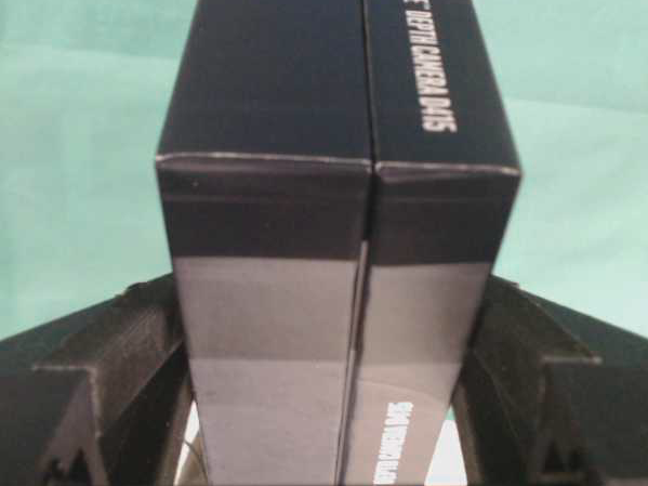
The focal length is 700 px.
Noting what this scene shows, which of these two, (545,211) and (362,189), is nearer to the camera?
(362,189)

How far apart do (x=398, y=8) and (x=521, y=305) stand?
5.3cm

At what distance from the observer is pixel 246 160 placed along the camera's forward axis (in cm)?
8.8

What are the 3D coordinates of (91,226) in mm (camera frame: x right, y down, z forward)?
(-155, -11, 470)

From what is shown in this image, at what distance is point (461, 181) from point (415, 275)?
0.019m

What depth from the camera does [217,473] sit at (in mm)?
144

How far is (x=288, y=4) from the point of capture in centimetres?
11.5

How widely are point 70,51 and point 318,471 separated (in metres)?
0.355

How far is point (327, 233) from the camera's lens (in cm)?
9.7

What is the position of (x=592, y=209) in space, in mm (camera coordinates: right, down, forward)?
(170, -21, 445)

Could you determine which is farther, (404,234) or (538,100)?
(538,100)

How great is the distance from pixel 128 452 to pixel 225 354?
2.4 cm

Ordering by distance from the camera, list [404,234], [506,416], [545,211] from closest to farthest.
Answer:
[404,234] < [506,416] < [545,211]

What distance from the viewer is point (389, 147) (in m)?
0.092

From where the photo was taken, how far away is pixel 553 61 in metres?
0.409

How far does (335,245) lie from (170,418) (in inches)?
1.98

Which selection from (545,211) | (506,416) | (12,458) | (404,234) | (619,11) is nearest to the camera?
(12,458)

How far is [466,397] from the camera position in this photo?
0.129 meters

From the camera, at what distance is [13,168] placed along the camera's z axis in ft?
1.496

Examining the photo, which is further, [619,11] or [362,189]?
[619,11]

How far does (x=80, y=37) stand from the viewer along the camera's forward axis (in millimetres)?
418

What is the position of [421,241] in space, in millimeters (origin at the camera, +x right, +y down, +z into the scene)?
(14, 0, 99)
